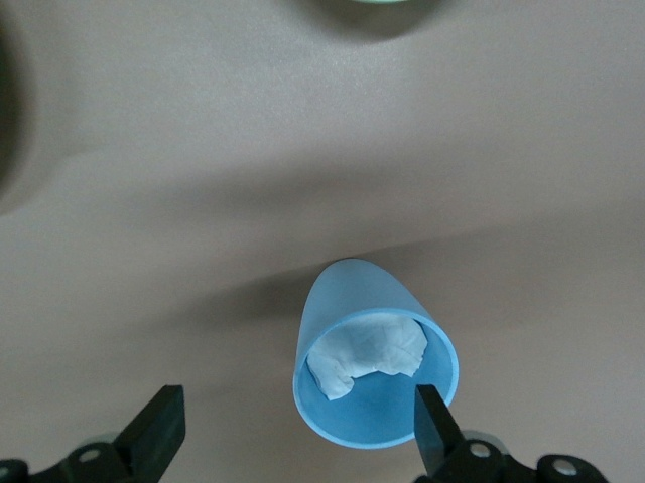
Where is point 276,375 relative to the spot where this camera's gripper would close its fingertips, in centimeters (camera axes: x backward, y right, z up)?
(-13.5, -2.7, -3.8)

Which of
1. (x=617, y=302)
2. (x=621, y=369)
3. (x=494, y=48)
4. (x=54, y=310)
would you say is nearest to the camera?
(x=494, y=48)

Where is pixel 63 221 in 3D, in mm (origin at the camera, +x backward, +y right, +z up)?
(-252, -171, 16)

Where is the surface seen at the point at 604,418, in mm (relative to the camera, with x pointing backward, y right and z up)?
(-337, 242, -150)

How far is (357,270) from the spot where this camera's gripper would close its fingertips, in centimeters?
9.9

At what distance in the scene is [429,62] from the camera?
9.43 inches

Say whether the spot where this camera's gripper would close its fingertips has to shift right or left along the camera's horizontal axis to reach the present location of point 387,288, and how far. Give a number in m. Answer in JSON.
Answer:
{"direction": "right", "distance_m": 0.044}

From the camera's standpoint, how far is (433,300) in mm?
289

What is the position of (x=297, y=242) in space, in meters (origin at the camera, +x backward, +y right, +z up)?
(-0.268, -0.019, 0.003)

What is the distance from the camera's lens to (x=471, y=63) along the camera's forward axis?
0.241m

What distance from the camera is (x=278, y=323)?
0.938 feet

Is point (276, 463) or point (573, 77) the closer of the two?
point (573, 77)

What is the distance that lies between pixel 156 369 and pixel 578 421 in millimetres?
354

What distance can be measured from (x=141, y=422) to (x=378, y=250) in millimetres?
187

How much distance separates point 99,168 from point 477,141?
0.799ft

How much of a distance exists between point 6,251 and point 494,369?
1.194 feet

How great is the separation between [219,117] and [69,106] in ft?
0.291

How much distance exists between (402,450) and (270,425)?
116 mm

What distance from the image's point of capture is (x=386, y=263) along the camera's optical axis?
278mm

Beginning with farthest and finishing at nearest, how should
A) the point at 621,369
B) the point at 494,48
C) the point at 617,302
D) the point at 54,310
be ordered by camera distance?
1. the point at 621,369
2. the point at 617,302
3. the point at 54,310
4. the point at 494,48

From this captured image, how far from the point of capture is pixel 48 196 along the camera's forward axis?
247 mm

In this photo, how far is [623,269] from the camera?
11.55 inches

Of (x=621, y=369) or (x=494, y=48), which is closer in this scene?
(x=494, y=48)

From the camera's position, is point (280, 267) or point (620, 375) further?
point (620, 375)

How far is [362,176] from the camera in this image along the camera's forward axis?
10.15 inches

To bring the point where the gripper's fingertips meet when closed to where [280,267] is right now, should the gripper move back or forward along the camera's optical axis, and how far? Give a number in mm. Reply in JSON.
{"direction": "forward", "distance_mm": 109}

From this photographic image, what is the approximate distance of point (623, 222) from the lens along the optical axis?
0.282 m
